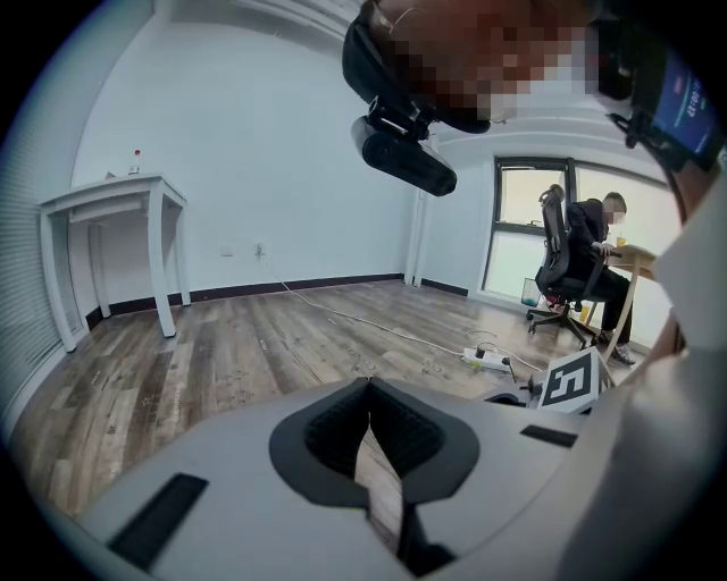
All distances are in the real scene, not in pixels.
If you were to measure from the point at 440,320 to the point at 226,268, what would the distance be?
1617mm

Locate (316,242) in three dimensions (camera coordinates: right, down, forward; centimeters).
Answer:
(-46.8, -46.9, 154.1)

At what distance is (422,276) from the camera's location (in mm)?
2107

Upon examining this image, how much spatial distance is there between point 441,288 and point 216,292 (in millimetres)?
2319

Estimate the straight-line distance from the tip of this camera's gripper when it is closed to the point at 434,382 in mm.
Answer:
558

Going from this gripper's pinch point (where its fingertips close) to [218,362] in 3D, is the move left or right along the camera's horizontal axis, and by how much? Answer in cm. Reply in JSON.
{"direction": "left", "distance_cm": 55.7}

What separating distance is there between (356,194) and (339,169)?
1.013ft

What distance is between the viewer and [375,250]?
2.041 meters

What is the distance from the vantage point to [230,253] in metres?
1.090

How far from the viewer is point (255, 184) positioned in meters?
1.058

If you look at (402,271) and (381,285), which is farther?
(402,271)

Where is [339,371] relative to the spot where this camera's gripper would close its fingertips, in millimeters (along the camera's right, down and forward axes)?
(-104, 228, 460)

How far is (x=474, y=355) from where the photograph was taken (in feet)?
2.220

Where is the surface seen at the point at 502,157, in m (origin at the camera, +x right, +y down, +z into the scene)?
(1.620, -1.610, 1.395)

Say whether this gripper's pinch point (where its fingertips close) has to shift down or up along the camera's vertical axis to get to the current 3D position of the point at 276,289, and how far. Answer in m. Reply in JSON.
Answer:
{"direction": "up", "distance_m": 0.073}

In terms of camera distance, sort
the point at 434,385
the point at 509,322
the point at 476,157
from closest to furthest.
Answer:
the point at 434,385 → the point at 509,322 → the point at 476,157

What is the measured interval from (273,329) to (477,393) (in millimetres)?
923

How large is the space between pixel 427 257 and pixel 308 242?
4.786 feet

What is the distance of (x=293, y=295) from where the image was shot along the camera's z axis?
134.3cm

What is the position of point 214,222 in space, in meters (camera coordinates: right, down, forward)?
(-1.102, -0.503, 0.954)

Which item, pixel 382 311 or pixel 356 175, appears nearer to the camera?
pixel 382 311

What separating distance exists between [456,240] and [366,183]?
1217mm

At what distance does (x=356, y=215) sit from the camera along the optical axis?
1736mm

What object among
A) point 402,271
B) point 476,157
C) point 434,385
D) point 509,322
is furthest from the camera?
point 402,271

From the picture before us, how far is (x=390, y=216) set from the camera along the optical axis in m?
2.052

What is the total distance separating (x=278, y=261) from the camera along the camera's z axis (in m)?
1.365

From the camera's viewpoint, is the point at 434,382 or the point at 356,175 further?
the point at 356,175
